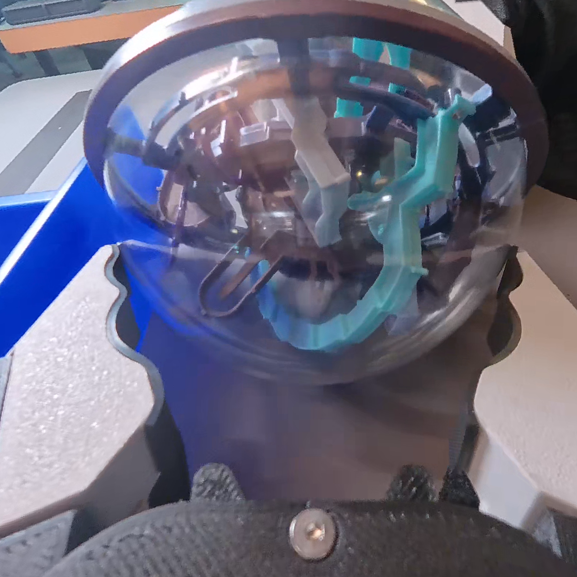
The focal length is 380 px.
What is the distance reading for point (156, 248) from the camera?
0.12m

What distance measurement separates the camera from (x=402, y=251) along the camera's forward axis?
10.5cm

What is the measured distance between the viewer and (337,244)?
10.8 centimetres

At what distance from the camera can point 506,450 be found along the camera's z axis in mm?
63

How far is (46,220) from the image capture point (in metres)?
0.14

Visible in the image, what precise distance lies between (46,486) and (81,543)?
0.034 feet

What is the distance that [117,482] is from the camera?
0.215 ft

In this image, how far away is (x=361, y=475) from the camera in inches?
6.39

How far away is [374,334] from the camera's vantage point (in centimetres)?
12.3

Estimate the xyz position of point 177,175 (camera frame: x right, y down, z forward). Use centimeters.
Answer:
(-3.0, -3.2, 10.8)

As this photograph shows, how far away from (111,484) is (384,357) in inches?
3.51

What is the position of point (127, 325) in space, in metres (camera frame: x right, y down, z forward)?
(-0.041, 0.009, 0.104)

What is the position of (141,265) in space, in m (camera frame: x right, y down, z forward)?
(-0.046, -0.008, 0.126)

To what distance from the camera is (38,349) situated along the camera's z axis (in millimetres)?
88
